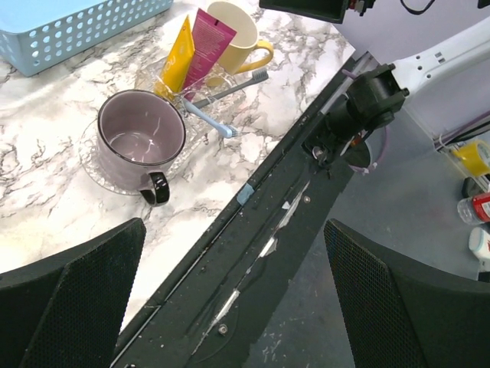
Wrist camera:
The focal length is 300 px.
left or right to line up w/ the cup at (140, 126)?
left
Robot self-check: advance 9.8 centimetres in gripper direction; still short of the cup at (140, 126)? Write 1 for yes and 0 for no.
1
